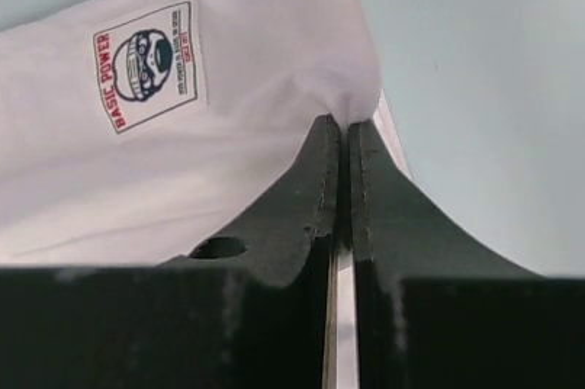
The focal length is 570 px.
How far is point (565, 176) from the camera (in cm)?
20.2
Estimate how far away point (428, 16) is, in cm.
19.3
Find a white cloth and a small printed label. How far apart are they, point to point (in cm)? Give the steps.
White cloth: at (5, 164), depth: about 20.1 cm
Small printed label: at (150, 76), depth: about 19.2 cm
Difference in the image plane: about 6.3 cm
Depth difference = 20.1 - 19.2 = 0.9 cm
Total distance = sqrt(difference in the image plane^2 + depth difference^2) = sqrt(6.3^2 + 0.9^2) = 6.4 cm
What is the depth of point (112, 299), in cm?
3.9
